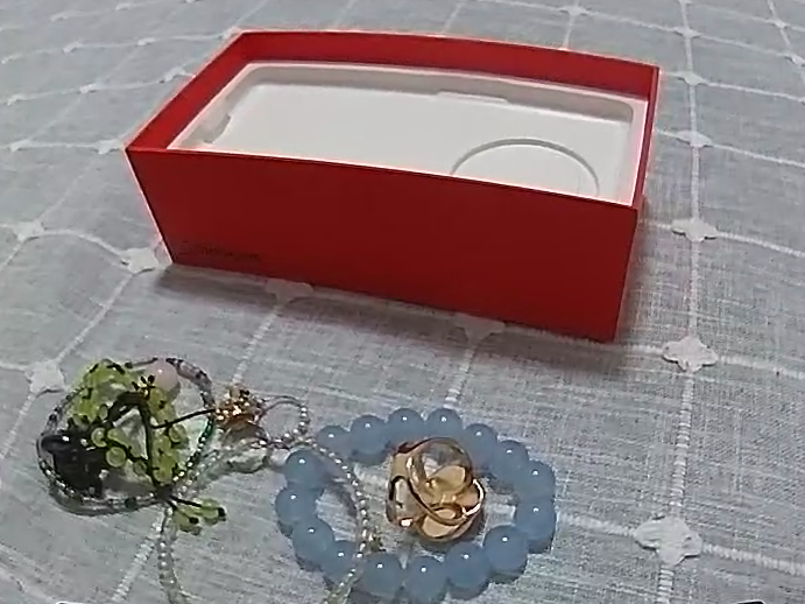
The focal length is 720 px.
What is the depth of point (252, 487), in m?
0.205
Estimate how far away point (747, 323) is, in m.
0.229
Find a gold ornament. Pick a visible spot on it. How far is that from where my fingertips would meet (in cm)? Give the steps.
Where the fingertips would meet: at (424, 600), depth ~ 12.9 cm
Gold ornament: at (435, 492), depth ~ 19.5 cm
Ahead = object depth - fingertip depth = 19.5 - 12.9 = 6.6 cm
Right of the fingertips ~ 0.3 cm
Down from the fingertips ~ -1.2 cm
Distance = sqrt(ahead**2 + right**2 + down**2) = sqrt(6.6**2 + 0.3**2 + (-1.2)**2) = 6.7 cm
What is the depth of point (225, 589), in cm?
18.4
